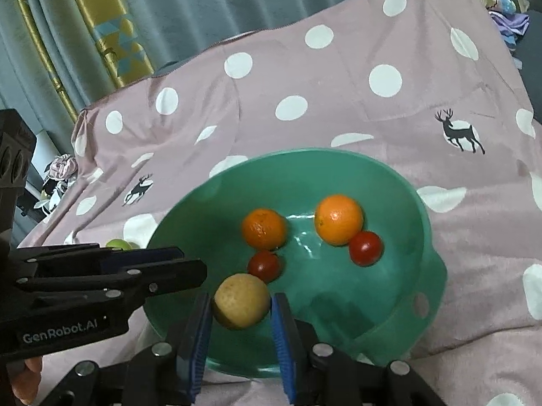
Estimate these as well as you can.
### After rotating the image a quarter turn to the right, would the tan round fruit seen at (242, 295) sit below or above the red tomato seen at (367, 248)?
Above

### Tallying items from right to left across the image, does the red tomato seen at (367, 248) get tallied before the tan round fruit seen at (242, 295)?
Yes

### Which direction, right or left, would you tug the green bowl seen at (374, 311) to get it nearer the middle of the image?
Left

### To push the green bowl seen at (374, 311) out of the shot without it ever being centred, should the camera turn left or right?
Left

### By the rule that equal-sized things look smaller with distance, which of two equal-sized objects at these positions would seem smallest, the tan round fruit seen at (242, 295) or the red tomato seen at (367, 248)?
The red tomato

